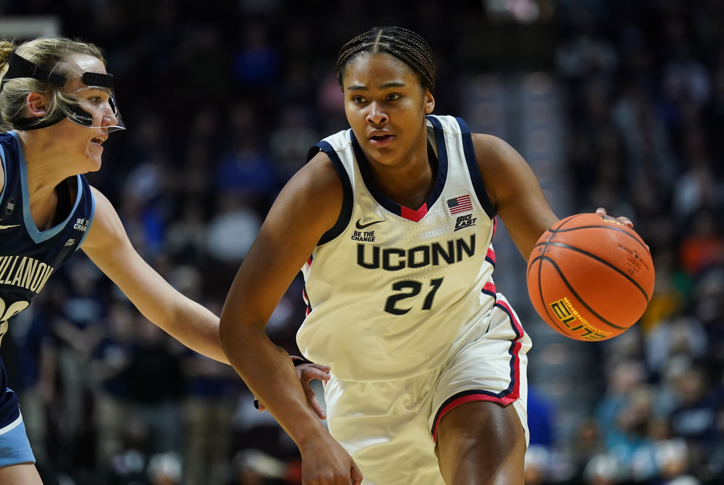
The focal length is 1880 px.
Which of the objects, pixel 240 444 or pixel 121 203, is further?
pixel 121 203

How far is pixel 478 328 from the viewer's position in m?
7.28

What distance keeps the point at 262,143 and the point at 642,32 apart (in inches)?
233

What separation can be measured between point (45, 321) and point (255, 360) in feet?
39.6

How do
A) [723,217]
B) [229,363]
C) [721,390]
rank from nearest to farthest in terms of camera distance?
[229,363], [721,390], [723,217]

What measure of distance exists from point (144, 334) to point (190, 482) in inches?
62.7

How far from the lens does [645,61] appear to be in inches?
970

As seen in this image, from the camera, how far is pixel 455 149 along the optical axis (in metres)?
6.99

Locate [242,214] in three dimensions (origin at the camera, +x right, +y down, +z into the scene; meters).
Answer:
(-1.34, -0.31, 21.05)

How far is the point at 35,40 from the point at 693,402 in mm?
10865

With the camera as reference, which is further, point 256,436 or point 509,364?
point 256,436

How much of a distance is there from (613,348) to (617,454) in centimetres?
306

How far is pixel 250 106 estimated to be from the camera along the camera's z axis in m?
23.5

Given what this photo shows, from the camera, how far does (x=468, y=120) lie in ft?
81.4

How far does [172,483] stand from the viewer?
53.1 ft

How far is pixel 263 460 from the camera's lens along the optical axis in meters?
16.7

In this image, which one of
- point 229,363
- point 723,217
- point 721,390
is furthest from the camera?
point 723,217

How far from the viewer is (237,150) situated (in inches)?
879

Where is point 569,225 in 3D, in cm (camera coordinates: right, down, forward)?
(72, -6, 656)

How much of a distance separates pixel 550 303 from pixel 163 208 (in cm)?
1483

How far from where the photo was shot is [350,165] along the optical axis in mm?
6663

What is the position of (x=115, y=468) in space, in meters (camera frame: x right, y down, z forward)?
(-2.21, 2.02, 16.82)
